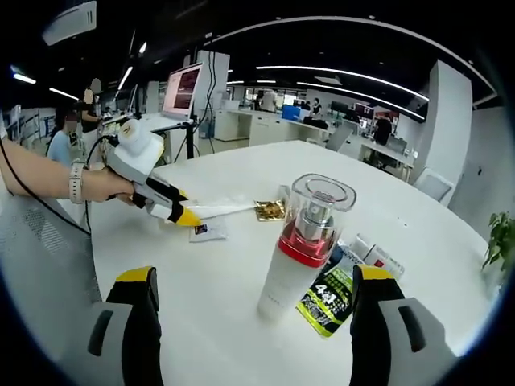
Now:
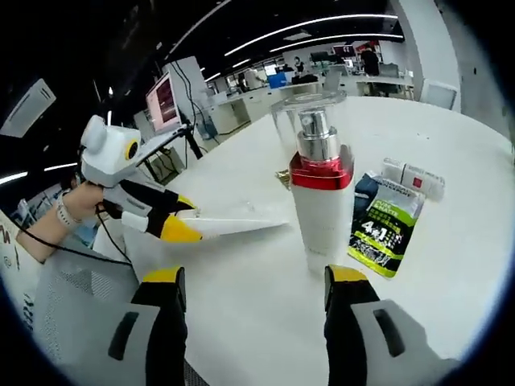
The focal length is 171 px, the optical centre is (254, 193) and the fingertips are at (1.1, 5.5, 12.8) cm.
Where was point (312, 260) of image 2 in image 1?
[266, 303]
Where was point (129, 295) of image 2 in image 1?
[81, 263]
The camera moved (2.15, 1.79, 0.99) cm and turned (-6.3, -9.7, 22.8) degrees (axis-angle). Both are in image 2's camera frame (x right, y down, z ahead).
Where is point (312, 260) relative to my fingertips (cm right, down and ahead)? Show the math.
In image 1: (266, 303)
Lens distortion: too large to triangulate
Depth by eye ≈ 14.6 cm
Right of the camera ≈ 5.5 cm
Down from the camera ≈ 6.3 cm
Offset = (right, down, depth) - fingertips = (5.5, 6.3, 14.6) - (1.1, 5.5, 12.8) = (4.4, 0.8, 1.8) cm
Would the fingertips close on that exact spot? no
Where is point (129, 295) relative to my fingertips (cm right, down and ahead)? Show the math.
In image 1: (81, 263)
Lens distortion: too large to triangulate
Depth by eye ≈ 19.2 cm
Right of the camera ≈ -21.4 cm
Down from the camera ≈ 17.5 cm
Offset = (right, down, depth) - fingertips = (-21.4, 17.5, 19.2) - (1.1, 5.5, 12.8) = (-22.5, 12.0, 6.4) cm
Would the fingertips close on that exact spot? no
